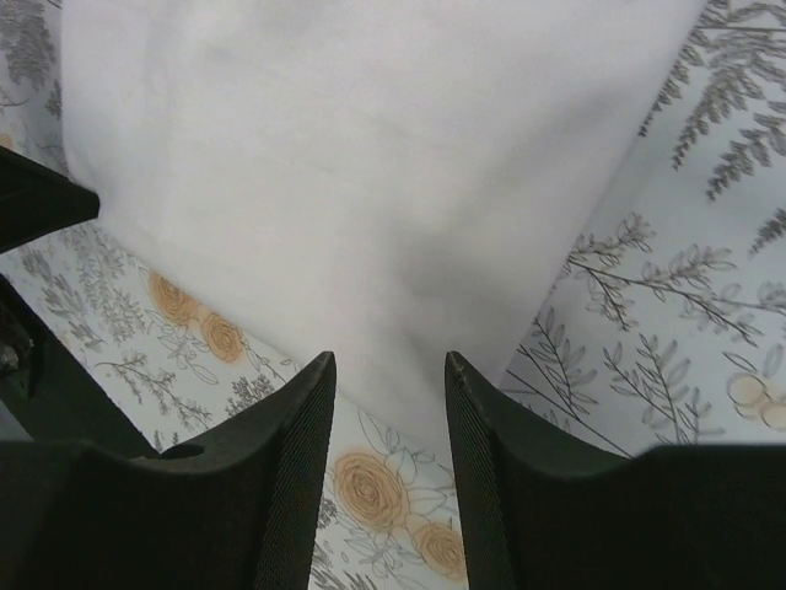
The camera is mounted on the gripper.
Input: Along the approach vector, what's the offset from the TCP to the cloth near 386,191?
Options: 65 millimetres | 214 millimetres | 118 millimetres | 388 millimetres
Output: 65 millimetres
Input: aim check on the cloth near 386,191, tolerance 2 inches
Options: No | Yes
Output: Yes
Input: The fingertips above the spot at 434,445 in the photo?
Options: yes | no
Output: yes
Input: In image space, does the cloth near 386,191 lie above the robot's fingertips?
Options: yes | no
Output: yes
